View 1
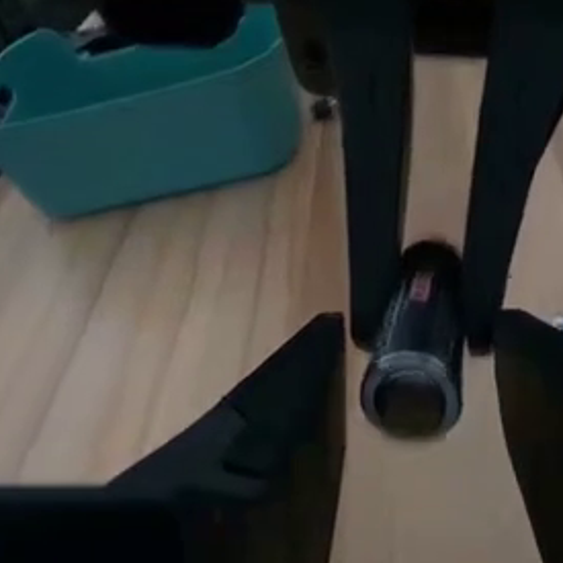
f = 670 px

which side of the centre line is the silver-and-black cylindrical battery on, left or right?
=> Right.
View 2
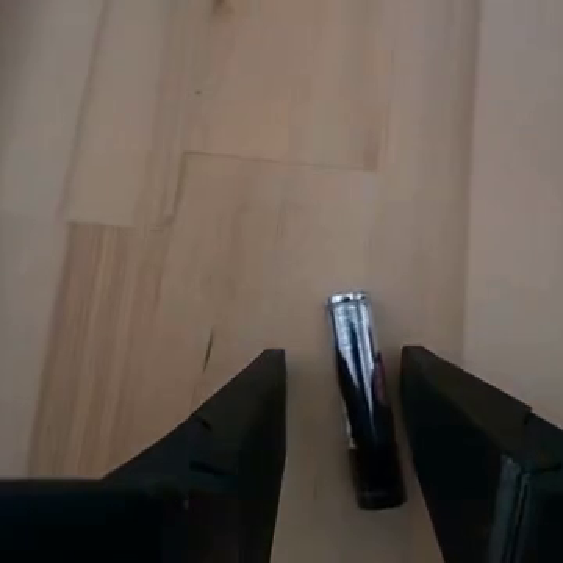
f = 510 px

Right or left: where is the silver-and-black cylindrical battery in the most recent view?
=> Right.
